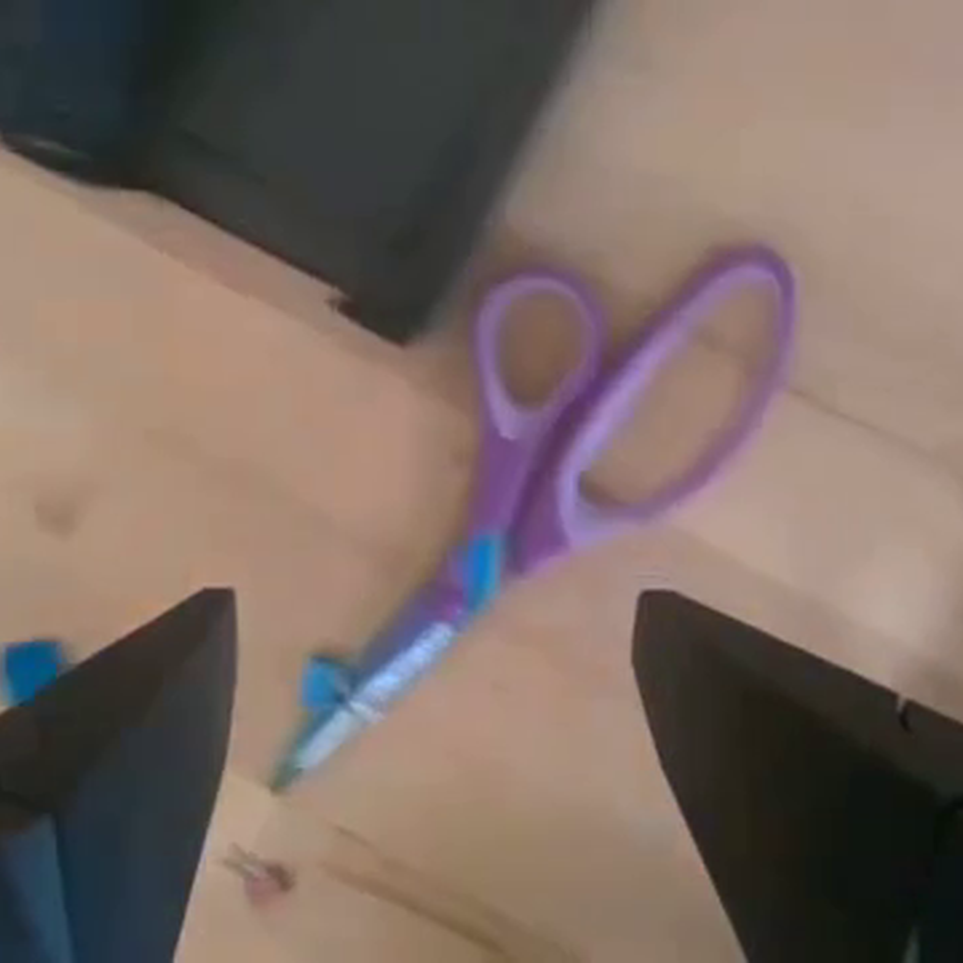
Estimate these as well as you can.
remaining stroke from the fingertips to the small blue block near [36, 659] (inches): 5.5
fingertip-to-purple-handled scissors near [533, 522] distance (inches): 4.9
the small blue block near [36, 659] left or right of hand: left
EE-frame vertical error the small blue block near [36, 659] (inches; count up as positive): -3.6
